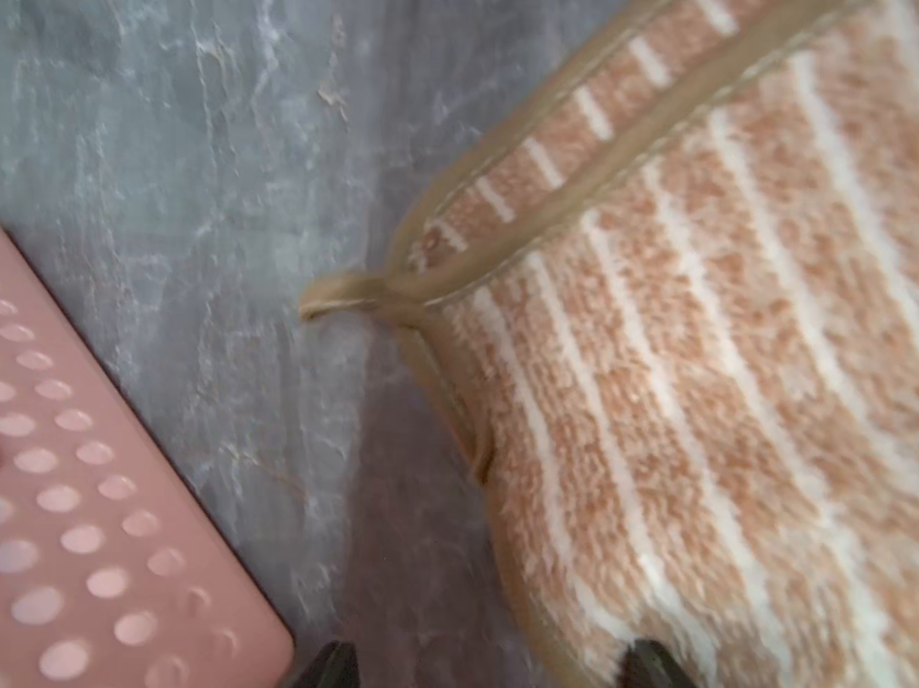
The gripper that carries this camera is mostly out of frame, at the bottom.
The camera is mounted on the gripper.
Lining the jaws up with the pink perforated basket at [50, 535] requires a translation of 4.6 in left and 0.1 in up.
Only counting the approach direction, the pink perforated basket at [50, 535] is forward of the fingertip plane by 1.2 in.
